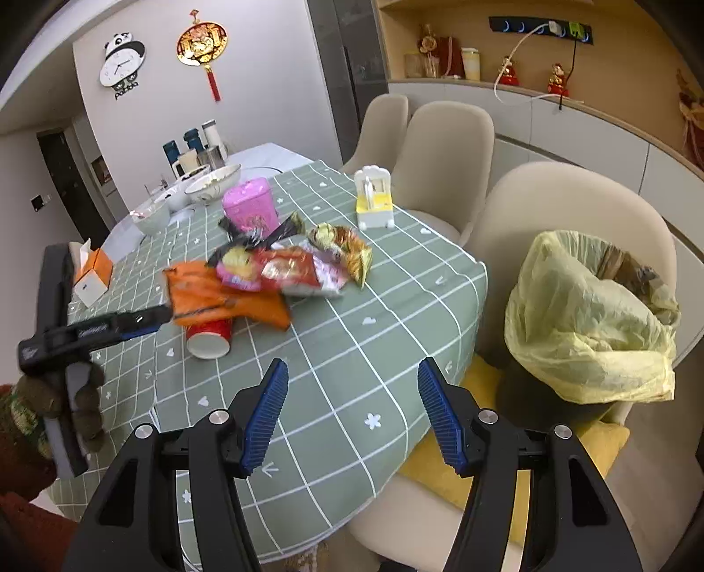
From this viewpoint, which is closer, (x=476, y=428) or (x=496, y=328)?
(x=476, y=428)

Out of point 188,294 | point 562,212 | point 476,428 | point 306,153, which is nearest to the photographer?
point 476,428

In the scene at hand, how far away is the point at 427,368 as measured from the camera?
108mm

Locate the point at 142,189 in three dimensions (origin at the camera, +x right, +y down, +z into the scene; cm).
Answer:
(-163.5, -82.6, 152.8)

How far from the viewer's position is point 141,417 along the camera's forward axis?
0.769 ft

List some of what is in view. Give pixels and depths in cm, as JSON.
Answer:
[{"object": "yellow plastic trash bag", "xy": [585, 320], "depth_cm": 17.2}, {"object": "tipped red paper cup", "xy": [211, 336], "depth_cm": 26.3}, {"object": "crinkly orange plastic wrapper", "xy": [211, 295], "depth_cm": 25.5}, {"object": "beige chair", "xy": [567, 198], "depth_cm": 28.0}, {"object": "green checked tablecloth", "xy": [352, 334], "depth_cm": 27.9}]

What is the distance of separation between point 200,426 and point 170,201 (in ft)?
2.759

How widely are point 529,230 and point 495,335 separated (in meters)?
0.178

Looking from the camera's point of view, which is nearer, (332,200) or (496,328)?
(496,328)

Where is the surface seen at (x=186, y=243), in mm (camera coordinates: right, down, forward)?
(-369, -117, 514)

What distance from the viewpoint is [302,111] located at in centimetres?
176.7

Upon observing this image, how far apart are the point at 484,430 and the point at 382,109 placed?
1443mm

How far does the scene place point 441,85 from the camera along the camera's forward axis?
848 millimetres

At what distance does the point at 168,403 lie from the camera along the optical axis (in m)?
0.246

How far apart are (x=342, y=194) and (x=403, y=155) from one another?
62.0cm

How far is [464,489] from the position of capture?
334 millimetres

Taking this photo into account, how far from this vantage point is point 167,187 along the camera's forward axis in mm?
924

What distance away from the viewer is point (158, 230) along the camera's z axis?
61.2cm
